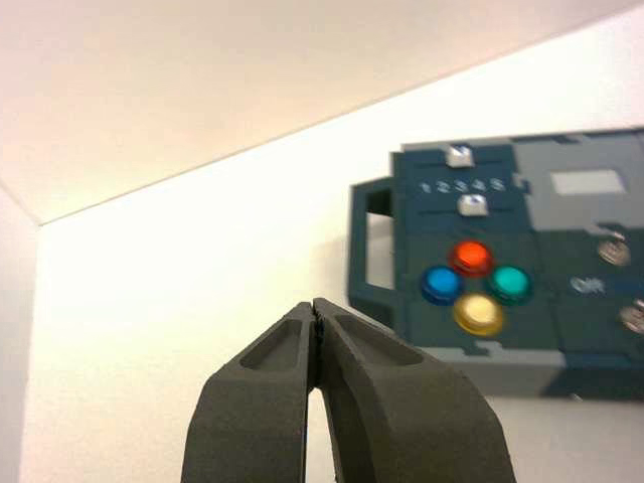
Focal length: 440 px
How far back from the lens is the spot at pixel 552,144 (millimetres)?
412 millimetres
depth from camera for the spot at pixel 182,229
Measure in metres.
0.532 metres
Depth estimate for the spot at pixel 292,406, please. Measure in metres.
0.075 metres
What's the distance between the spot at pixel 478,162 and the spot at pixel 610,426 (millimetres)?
236 millimetres
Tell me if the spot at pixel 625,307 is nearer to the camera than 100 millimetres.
nope
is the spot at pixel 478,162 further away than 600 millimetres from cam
nope
